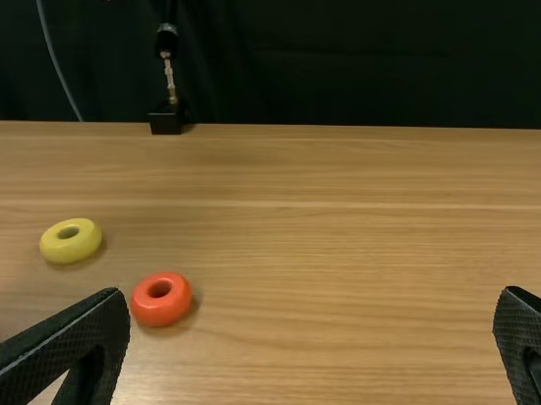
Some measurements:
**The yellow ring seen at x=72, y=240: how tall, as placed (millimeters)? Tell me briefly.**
Its top is 21 mm up.

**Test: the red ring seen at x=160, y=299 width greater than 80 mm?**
Nope

